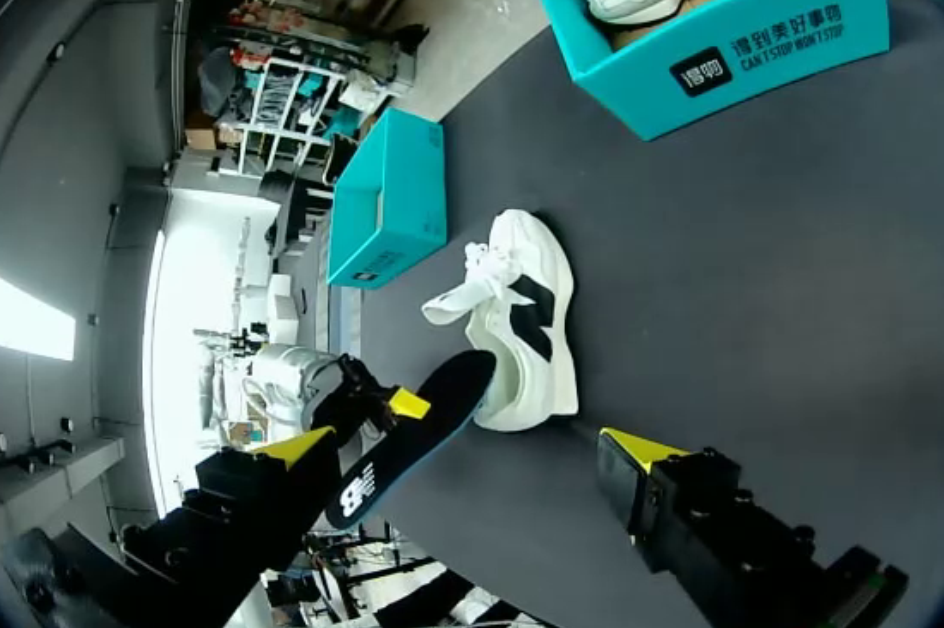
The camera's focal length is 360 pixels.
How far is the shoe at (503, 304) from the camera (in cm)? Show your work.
Actual span: about 23.8 cm
Endpoints: (475, 244), (556, 414)
Span in pixels = sqrt((556 - 475)^2 + (414 - 244)^2) = 188 px
Distance = focal length * actual span / span in pixels = 360 * 23.8 / 188 = 45.6 cm
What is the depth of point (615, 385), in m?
0.38
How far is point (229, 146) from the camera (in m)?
3.75
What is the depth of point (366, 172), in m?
0.88
